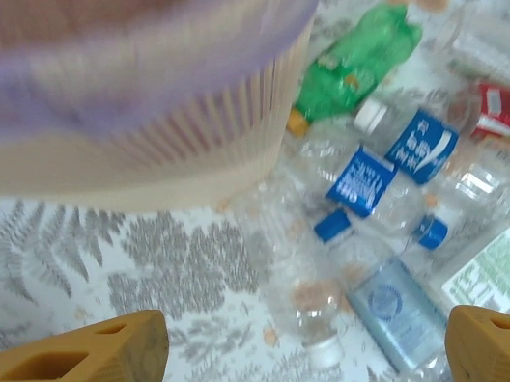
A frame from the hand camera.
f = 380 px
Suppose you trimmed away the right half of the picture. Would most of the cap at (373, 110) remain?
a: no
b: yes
a
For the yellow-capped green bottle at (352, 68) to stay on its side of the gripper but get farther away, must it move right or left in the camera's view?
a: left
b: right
b
